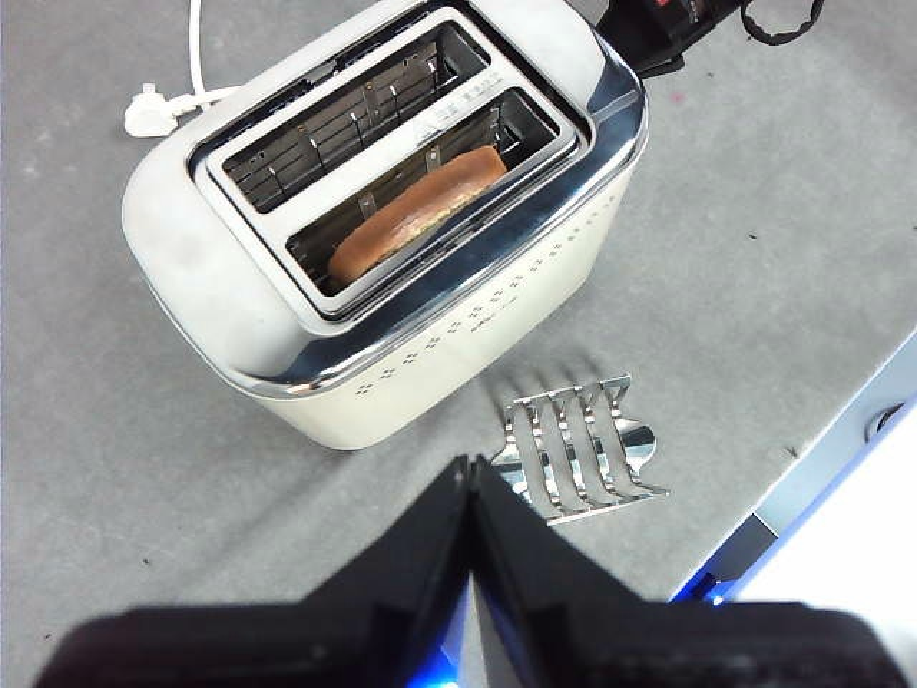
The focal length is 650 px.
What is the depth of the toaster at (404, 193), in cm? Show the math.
True span ≈ 24.5 cm
Edge pixels: (194, 349), (607, 44)
Span in the image = √((607 − 194)² + (349 − 44)²) = 513 px
Distance from the camera = focal length × true span / span in the image = 650 × 24.5 / 513 = 31.0 cm
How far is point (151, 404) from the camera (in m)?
0.459
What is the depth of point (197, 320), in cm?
28.5
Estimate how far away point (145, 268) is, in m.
0.295
